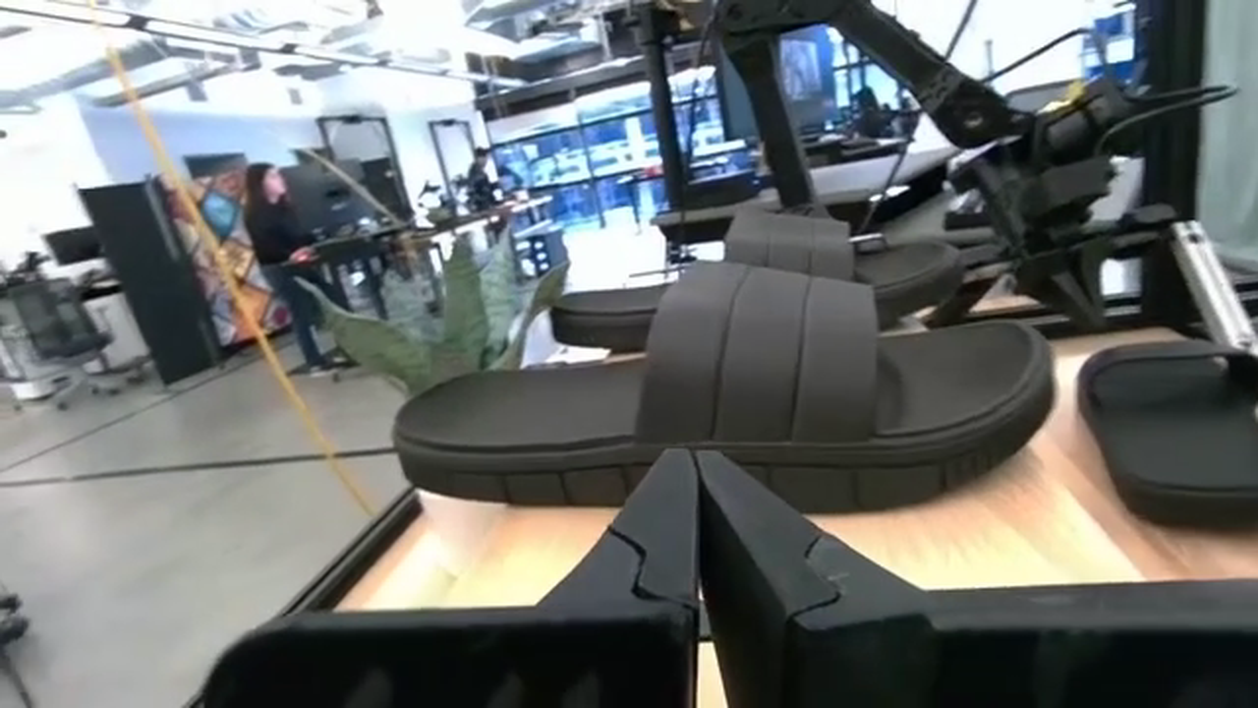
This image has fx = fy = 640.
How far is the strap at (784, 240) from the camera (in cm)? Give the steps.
Actual span ≈ 7.5 cm
Opposite edges: (728, 233), (853, 249)
Apparent span = sqrt((853 - 728)^2 + (249 - 233)^2) = 126 px
Depth = focal length * actual span / apparent span = 640 * 7.5 / 126 = 38.1 cm
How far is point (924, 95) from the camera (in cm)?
61.5
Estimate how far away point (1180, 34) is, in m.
0.56
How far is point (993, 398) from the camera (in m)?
0.20
